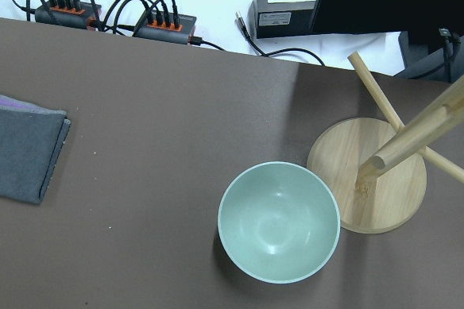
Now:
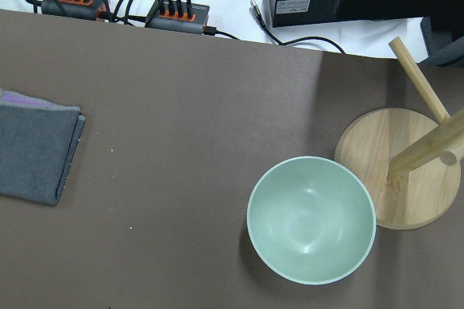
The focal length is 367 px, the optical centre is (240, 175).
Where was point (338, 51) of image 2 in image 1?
[317, 62]
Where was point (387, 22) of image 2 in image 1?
[366, 35]
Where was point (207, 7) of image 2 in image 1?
[194, 18]
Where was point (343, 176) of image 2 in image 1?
[311, 181]
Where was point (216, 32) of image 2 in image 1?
[202, 42]
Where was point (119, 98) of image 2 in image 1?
[104, 103]
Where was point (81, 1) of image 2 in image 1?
[73, 10]
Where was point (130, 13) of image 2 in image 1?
[119, 22]
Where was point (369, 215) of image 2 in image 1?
[335, 218]
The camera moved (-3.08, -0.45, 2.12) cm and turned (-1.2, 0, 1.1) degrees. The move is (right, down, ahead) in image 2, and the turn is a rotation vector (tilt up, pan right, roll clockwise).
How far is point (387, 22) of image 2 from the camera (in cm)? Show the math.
Match in image 1: (366, 35)
Lens distortion: small
With the camera's turn undone = (366, 35) rotated by (1.2, 0, -1.1) degrees = (364, 24)
Shift in x = 364 - 387 = -23 px
Pixels from centre = 364 - 240 = 124 px
Depth = (focal length · move right - pixels from centre · move ahead) / shift = (367 · (-3.08) - 124 · 2.12) / (-23) = (-1130.36 - 262.88) / (-23) = -1393.24 / (-23) = 60.6 cm
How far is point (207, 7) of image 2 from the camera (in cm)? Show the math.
Match in image 1: (194, 18)
Lens distortion: small
With the camera's turn undone = (194, 18) rotated by (1.2, 0, -1.1) degrees = (190, 10)
Shift in x = 190 - 207 = -17 px
Pixels from centre = 190 - 240 = -50 px
Depth = (focal length · move right - pixels from centre · move ahead) / shift = (367 · (-3.08) - (-50) · 2.12) / (-17) = (-1130.36 - (-106)) / (-17) = -1024.36 / (-17) = 60.3 cm
